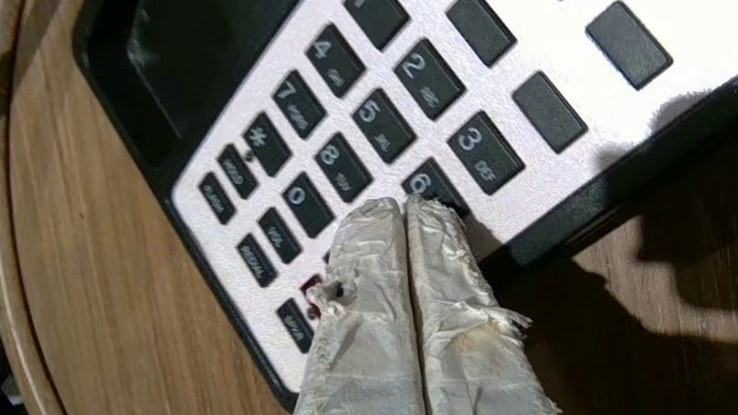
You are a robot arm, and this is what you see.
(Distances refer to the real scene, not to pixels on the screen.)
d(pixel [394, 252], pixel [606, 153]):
1.7 inches.
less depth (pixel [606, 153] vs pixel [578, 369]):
Pixel [606, 153].
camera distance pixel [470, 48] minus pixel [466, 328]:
1.3 inches.
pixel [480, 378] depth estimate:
3.2 inches.
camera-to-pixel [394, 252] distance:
4.3 inches.
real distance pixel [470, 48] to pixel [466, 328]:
2.4 inches.
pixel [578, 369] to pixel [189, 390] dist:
6.1 inches.
